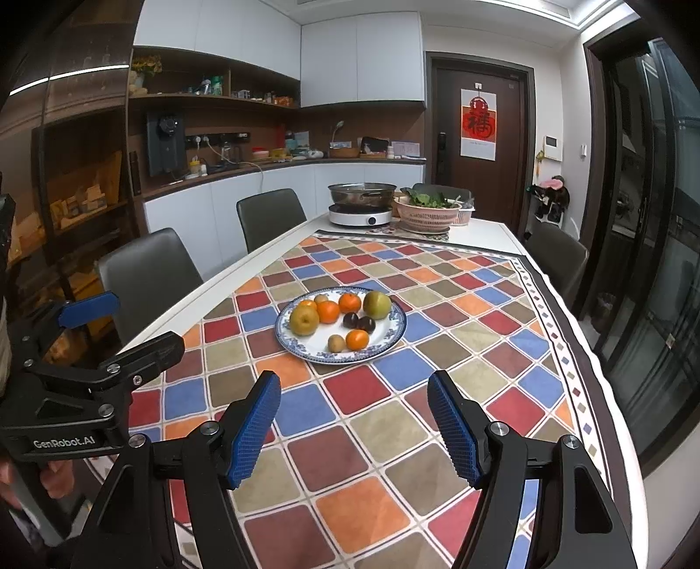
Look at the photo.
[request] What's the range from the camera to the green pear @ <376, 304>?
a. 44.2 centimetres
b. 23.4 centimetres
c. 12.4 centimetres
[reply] a
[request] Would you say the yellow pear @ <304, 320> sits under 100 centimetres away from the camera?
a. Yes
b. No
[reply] a
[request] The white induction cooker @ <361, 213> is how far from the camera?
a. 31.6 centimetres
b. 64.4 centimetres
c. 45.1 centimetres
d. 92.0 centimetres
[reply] d
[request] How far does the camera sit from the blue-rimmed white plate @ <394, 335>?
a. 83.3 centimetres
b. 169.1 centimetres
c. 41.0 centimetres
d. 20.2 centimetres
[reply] c
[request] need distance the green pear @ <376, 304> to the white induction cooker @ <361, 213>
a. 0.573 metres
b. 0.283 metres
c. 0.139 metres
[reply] a
